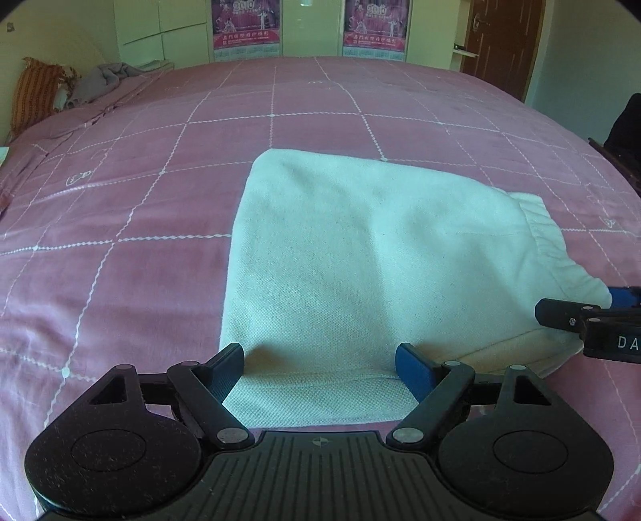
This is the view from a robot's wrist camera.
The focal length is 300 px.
### farther from camera: the point at (242, 296) than the point at (537, 229)?
no

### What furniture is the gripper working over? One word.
Bed

### What's the z-distance of the pink quilted bedspread near (160, 200) from the camera, in cm? A rough figure will do. Leave out the unit.
30

### Can you tell if the point at (196, 36) is more than 90 cm away from the camera?
yes

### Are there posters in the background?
Yes, two of them.

### Give the depth of the point near (360, 256) relative to the camera. Report lengths in cm. A rough figure will do. Leave out the unit.
21

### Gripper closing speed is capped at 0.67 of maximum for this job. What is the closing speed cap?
The closing speed is capped at 0.67 of maximum.

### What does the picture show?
A black gripper with blue-tipped jaws is in front of a folded pale cloth item on a pink bedspread with white stitched lines.

